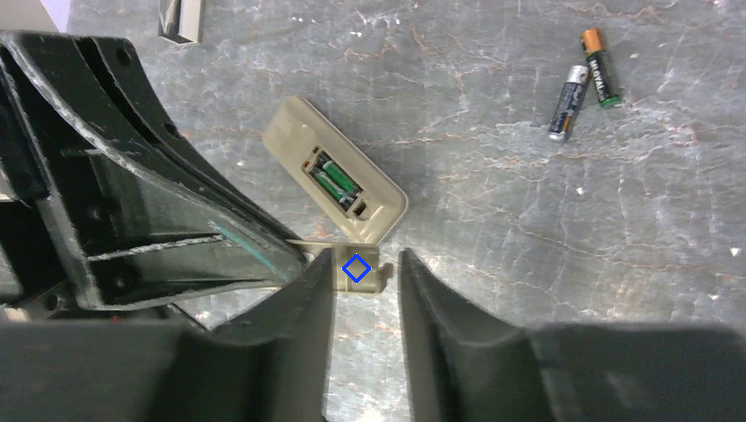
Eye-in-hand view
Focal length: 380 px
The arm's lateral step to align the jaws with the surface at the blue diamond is 0.4 cm to the left.
